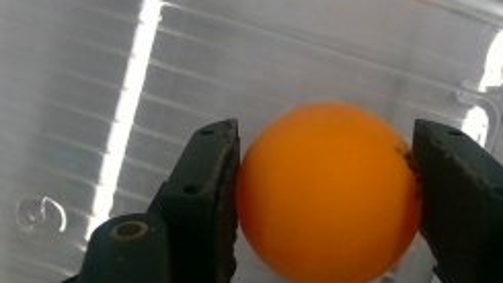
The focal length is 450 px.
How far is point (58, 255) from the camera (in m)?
0.147
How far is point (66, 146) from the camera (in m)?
0.143
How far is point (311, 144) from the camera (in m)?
0.082
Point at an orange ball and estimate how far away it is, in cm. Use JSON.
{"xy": [327, 193], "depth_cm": 7.6}
